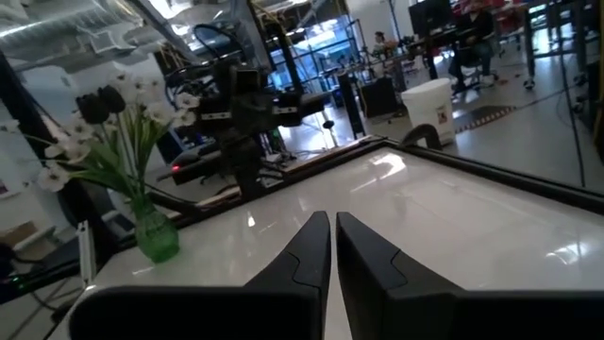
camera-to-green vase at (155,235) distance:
59 centimetres
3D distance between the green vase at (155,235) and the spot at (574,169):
244 centimetres
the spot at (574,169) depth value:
194 centimetres
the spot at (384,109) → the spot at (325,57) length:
128 centimetres
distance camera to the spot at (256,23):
146 centimetres
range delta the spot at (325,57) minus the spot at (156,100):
436 centimetres
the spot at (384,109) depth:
499 centimetres
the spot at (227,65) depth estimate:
58 centimetres
